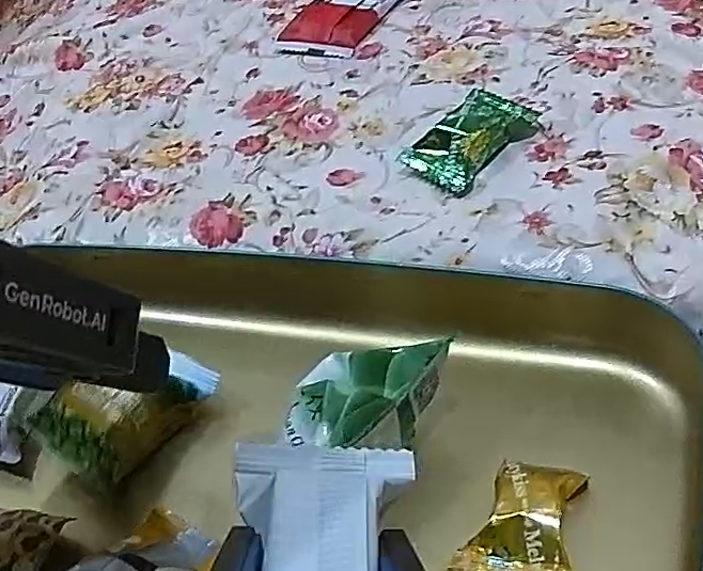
**Question:** depth of the spot at pixel (252, 206)
**Answer:** around 32.5 cm

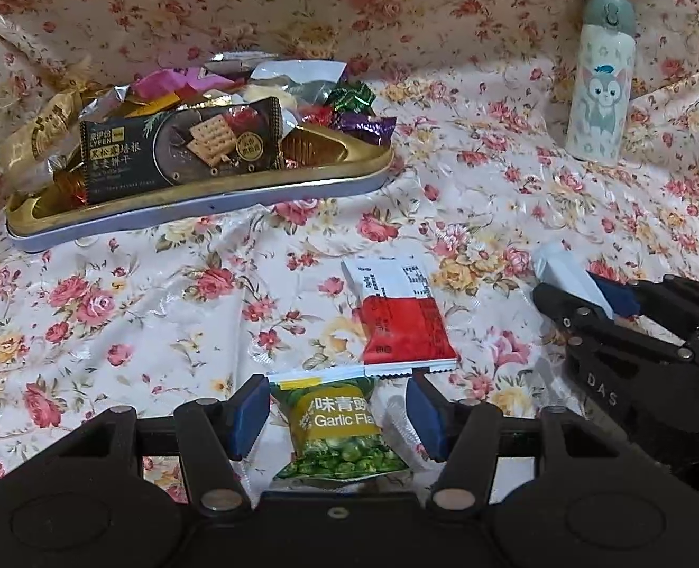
**Question:** depth of the spot at pixel (309, 203)
**Answer:** around 24.8 cm

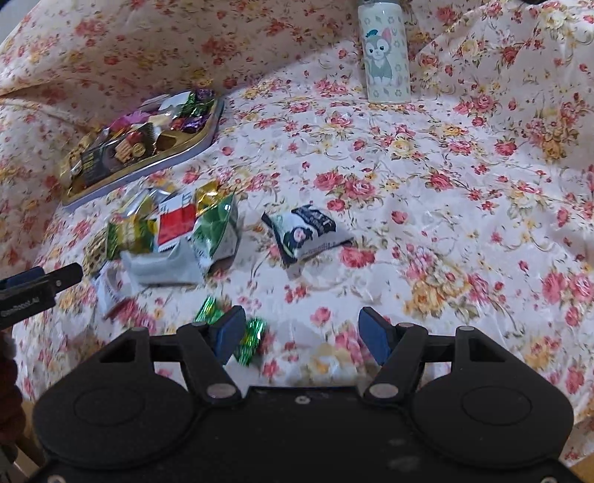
**Question:** depth of the spot at pixel (320, 159)
**Answer:** around 28.2 cm

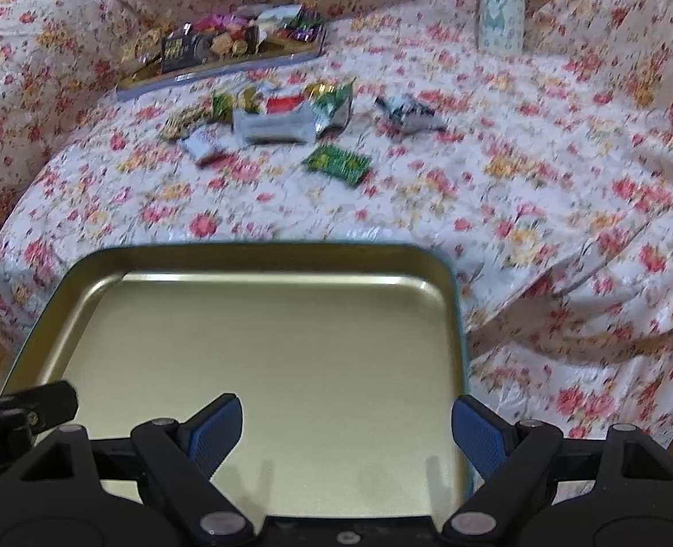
**Question:** depth of the spot at pixel (97, 83)
**Answer:** around 55.0 cm

